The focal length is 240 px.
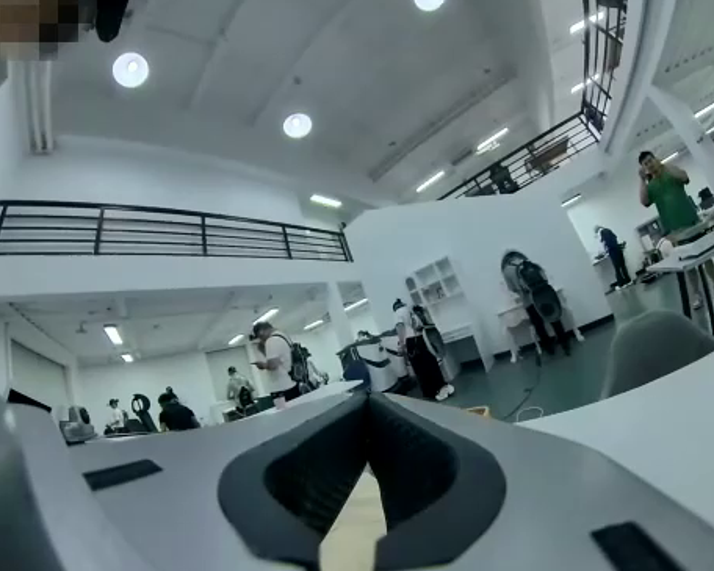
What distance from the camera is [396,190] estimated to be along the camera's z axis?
8449 millimetres

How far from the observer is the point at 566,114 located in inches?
178.30

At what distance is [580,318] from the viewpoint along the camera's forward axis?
2.506 meters

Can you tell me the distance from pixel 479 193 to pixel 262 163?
16.500ft

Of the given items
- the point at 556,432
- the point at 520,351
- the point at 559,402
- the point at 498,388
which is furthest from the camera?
the point at 520,351

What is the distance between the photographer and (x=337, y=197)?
6428 millimetres

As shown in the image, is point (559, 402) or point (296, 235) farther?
point (296, 235)

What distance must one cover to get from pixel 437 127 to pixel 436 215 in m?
3.900

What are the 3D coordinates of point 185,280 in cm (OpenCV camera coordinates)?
(-227.5, -5.0, 278.1)

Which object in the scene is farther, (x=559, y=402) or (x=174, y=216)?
(x=174, y=216)

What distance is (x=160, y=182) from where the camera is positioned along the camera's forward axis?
3.174m

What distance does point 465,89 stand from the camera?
4.722 metres

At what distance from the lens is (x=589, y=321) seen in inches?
95.06

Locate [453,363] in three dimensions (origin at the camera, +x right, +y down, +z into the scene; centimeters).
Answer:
(154.9, 128.3, 355.3)

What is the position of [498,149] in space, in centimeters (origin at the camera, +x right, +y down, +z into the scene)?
(490.9, -477.4, 671.2)

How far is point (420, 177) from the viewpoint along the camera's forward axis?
316.32 inches

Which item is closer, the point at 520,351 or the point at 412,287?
the point at 520,351

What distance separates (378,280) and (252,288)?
7.849 ft

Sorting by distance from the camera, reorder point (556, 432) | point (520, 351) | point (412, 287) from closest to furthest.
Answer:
point (556, 432), point (520, 351), point (412, 287)

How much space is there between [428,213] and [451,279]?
1.277 meters

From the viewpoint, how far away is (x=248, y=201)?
4317 mm

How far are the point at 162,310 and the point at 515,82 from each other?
9.638 metres

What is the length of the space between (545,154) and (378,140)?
431.2cm
